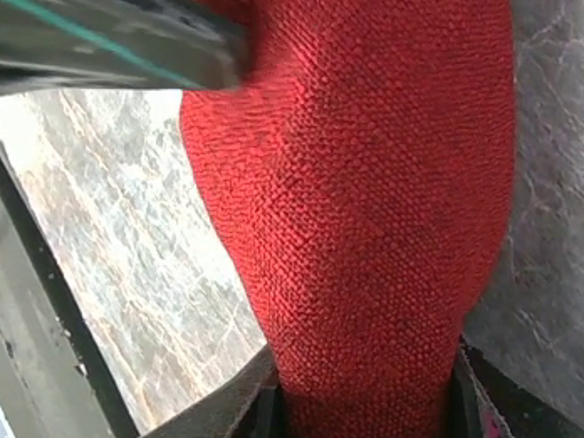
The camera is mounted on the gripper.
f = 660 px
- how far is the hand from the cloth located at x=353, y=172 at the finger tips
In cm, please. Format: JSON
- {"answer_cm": 6.1}
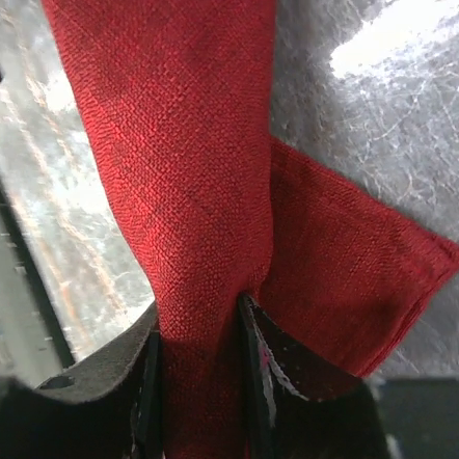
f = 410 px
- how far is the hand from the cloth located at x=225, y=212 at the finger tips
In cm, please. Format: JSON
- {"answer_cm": 5.8}
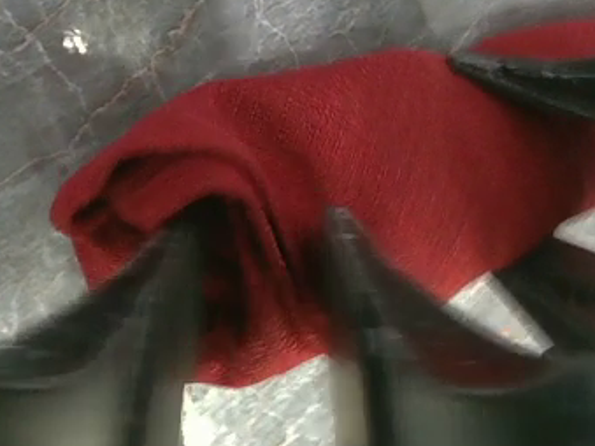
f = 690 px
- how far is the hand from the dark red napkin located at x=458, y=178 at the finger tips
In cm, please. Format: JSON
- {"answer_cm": 5.5}
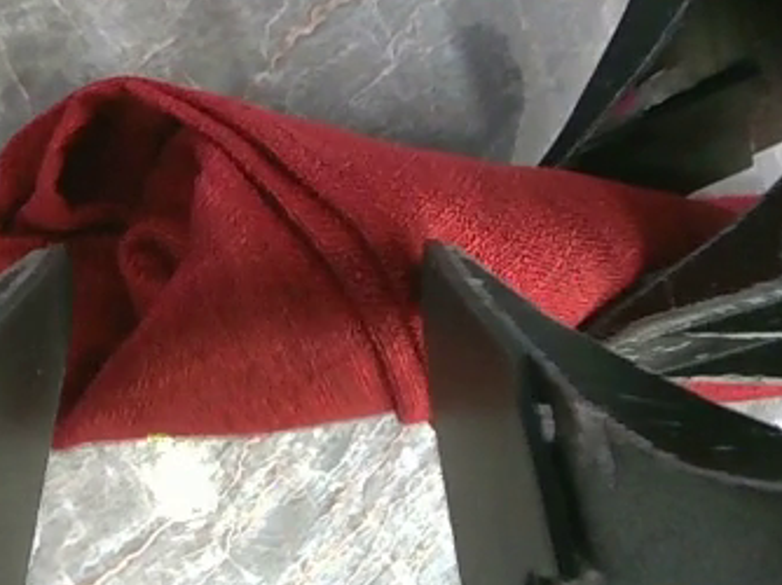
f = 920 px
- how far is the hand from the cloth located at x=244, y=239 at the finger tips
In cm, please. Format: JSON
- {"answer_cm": 0.6}
